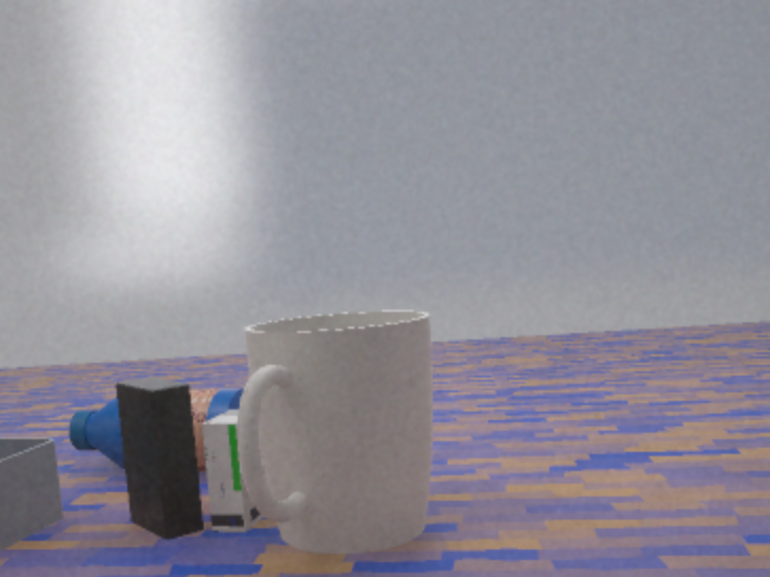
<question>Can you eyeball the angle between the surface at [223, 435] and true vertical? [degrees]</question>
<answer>1</answer>
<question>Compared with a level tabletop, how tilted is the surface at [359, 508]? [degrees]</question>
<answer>82</answer>
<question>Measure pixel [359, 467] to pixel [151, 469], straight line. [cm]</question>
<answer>12.3</answer>
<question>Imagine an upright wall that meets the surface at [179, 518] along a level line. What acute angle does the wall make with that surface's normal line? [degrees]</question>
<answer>90</answer>
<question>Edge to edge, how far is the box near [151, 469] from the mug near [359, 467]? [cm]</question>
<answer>3.6</answer>
